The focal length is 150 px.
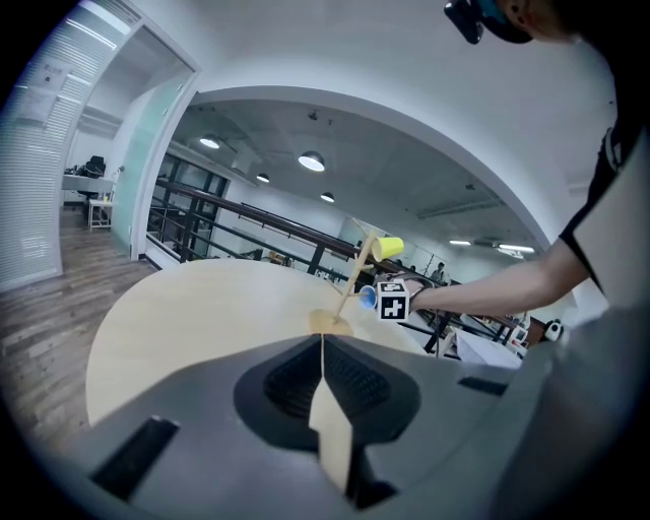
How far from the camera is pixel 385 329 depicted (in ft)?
1.922

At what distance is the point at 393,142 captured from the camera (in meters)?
2.707

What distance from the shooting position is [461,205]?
140.09 inches

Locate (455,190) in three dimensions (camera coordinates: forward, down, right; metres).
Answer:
(3.205, -1.890, 3.604)

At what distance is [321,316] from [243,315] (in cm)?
24.6

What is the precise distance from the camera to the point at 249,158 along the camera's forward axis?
4.027 meters

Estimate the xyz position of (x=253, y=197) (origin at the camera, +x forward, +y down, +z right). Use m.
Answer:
(6.253, -2.785, -3.134)

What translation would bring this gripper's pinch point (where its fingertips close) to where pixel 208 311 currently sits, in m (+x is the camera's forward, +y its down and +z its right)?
(0.206, 0.075, -0.290)

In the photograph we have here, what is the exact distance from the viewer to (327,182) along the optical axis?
5787mm

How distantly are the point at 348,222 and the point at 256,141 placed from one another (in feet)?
15.503

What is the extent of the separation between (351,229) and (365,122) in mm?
4324

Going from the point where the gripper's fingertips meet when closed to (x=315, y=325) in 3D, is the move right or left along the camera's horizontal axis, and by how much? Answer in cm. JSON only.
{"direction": "left", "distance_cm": 3.2}

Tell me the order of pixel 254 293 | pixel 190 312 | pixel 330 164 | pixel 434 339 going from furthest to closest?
pixel 330 164
pixel 434 339
pixel 254 293
pixel 190 312

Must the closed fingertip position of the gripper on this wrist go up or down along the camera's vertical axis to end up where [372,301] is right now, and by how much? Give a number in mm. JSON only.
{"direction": "down", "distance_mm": 83}

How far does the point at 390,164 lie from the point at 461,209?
2598 millimetres

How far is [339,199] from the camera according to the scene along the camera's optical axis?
5.936 metres

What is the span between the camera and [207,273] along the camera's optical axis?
1.511 feet

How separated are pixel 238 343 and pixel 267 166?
7.311 m

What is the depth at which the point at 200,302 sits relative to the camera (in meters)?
0.329

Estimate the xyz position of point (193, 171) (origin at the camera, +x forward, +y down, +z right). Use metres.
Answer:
(4.108, -3.220, -4.716)

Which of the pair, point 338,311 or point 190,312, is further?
point 338,311

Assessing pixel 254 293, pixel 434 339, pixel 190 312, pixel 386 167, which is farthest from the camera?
pixel 386 167

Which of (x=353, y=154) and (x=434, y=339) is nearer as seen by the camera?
(x=434, y=339)

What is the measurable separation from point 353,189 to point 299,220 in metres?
2.609

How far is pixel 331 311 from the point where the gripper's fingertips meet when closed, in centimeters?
48.6

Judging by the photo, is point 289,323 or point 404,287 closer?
point 404,287

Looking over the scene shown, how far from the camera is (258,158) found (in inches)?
170.39
